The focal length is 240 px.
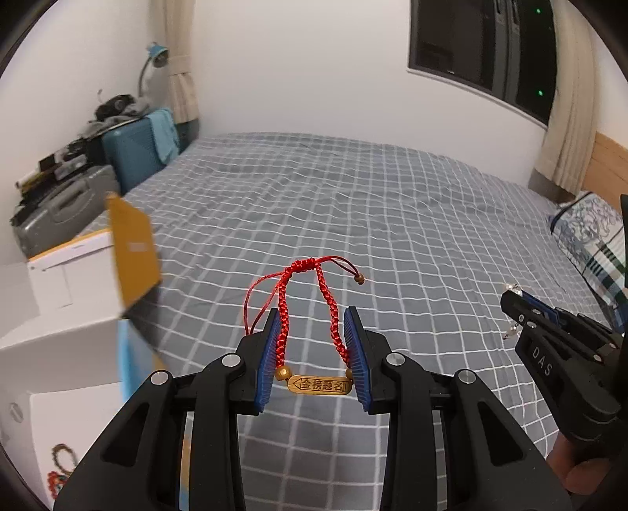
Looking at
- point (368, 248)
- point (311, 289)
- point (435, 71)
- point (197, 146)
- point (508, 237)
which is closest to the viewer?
point (311, 289)

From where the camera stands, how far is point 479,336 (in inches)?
12.44

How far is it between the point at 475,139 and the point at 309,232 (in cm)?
93.1

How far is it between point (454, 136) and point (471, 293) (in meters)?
0.81

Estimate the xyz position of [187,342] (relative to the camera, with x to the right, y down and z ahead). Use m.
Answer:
(-0.174, 0.118, 0.289)

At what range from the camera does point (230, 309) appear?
1.132 feet

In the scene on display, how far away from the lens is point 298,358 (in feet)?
0.95

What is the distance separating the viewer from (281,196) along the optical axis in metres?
0.66

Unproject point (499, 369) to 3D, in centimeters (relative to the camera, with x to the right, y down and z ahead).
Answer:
(29.4, 17.4, 26.3)

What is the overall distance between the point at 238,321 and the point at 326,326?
0.13 metres

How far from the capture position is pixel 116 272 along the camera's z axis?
0.588 feet

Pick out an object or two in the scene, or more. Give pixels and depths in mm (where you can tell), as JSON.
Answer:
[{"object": "grey checked bed", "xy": [353, 204], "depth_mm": 648}, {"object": "white box", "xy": [51, 315]}, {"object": "red braided bracelet", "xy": [310, 303]}]

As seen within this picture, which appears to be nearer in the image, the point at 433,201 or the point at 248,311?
the point at 248,311

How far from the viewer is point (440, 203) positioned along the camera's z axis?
702mm

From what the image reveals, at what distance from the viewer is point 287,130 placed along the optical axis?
0.97 metres

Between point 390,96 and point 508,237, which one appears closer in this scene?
point 508,237

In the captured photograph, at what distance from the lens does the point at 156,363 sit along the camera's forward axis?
21.6 cm

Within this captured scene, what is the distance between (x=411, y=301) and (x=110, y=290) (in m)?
0.42
